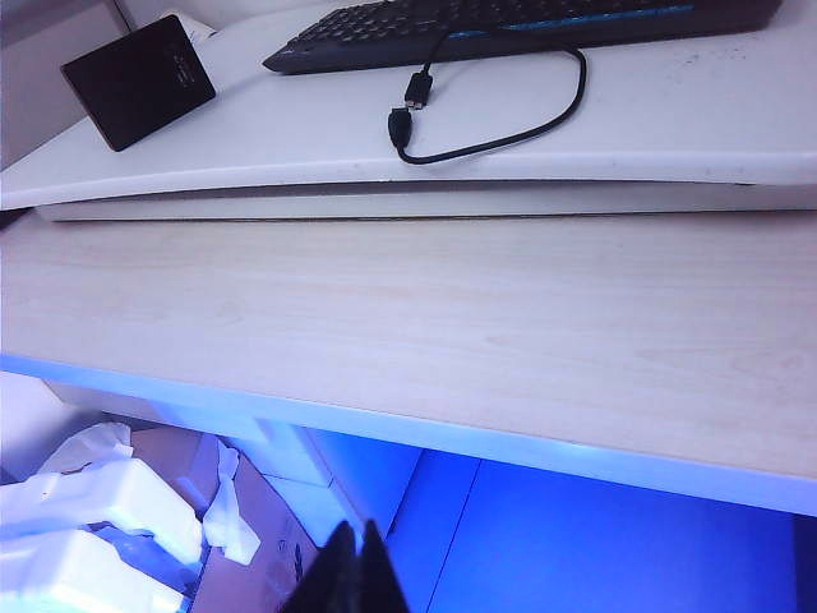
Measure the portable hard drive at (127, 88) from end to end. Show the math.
True size ≈ 11.6 cm
Opposite edges: (86, 110), (196, 54)
Size in the image = √((196 - 86)² + (110 - 54)²) = 123 px
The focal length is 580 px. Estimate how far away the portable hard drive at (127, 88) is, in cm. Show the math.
Distance = focal length · true size / size in the image = 580 · 11.6 / 123 = 54.7 cm
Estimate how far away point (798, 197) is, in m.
0.305
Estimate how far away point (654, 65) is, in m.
0.370
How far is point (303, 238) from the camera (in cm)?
44.8
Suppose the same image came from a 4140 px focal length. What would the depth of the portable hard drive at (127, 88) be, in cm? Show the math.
Distance = focal length · true size / size in the image = 4140 · 11.6 / 123 = 390.4 cm
